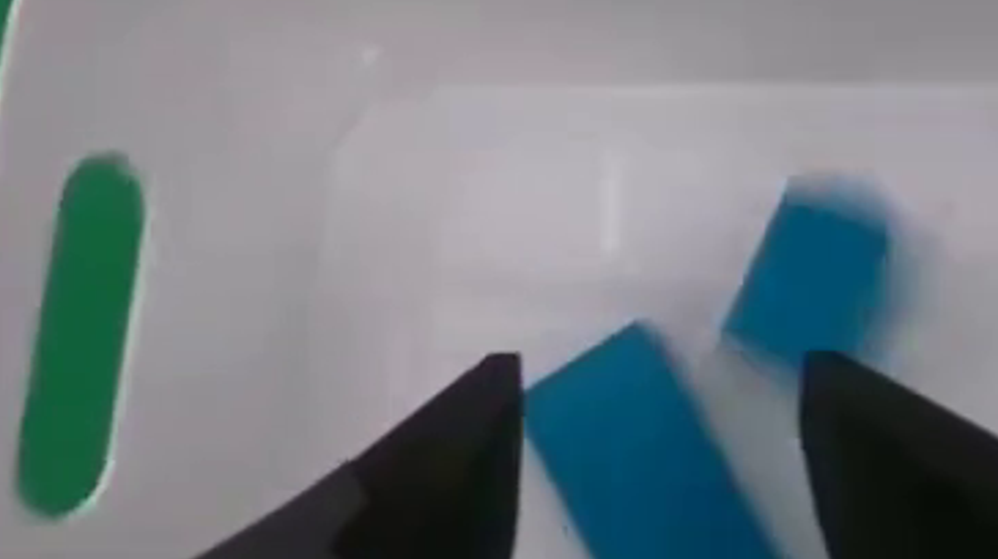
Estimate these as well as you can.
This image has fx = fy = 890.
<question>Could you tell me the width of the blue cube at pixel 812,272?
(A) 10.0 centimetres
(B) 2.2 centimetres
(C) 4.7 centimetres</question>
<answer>B</answer>
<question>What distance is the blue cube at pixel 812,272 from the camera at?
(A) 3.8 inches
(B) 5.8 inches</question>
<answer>B</answer>
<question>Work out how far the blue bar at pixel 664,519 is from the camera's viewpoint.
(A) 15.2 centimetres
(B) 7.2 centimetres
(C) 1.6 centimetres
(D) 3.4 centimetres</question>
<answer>A</answer>
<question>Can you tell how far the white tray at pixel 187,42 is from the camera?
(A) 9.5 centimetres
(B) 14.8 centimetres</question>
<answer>B</answer>
